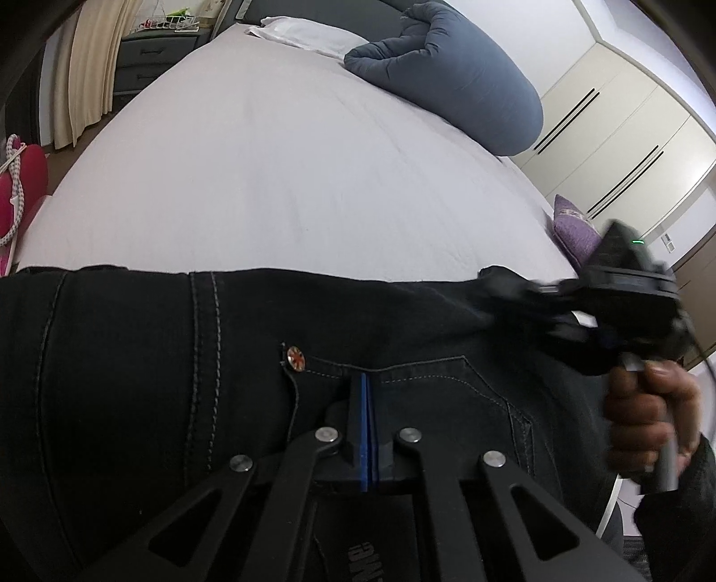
range offset the bed at pixel [291, 179] behind the pants at pixel [134, 381] (mm): 109
depth of the point at [168, 134] (mm): 151
depth to the point at [499, 312] (mm): 188
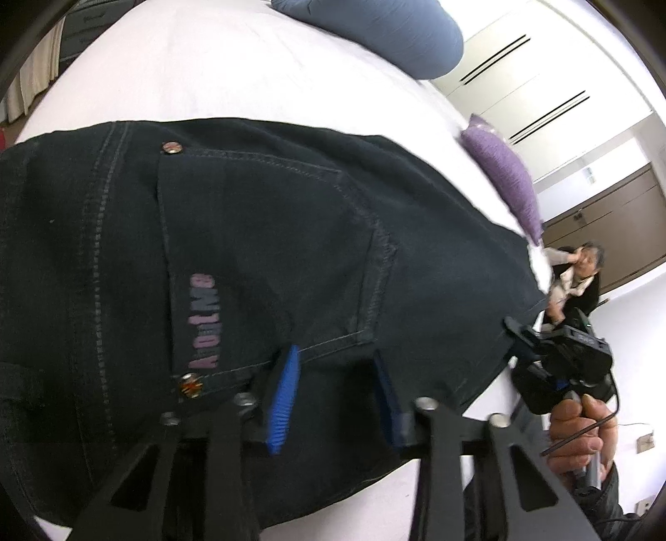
depth of the purple cushion at pixel [508, 182] (mm): 547
depth to the stitched pocket at pixel [265, 254] (mm): 121
